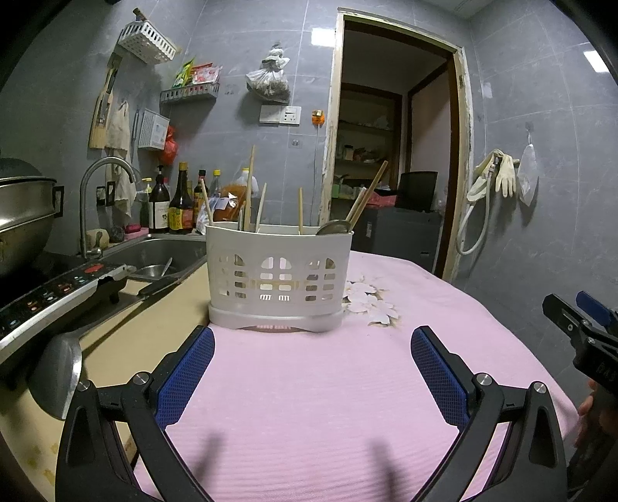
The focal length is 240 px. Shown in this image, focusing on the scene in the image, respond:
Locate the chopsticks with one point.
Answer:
[249, 189]

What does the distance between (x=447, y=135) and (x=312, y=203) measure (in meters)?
1.164

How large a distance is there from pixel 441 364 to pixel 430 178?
1.643 m

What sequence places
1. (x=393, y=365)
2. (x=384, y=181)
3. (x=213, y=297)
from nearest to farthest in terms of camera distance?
1. (x=393, y=365)
2. (x=213, y=297)
3. (x=384, y=181)

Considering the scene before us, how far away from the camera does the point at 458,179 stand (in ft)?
3.308

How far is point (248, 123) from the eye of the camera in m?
0.864

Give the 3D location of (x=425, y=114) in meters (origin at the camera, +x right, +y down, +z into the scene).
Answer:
(0.968, -1.219, 1.539)

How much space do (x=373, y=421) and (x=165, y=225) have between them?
0.891 meters

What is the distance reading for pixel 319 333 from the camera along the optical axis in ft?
0.950

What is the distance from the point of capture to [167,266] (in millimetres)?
707

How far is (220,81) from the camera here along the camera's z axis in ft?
2.595

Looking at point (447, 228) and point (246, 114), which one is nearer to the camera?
point (246, 114)

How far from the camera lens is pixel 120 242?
60.3 cm

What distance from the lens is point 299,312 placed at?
0.289 metres

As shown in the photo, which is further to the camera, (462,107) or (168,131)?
(462,107)

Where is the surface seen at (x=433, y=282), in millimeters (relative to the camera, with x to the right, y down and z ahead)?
(293, 52, 506)

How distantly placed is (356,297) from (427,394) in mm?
233

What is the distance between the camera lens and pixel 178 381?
0.074 m

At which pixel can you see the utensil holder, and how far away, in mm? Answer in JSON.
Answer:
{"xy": [278, 278], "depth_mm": 272}
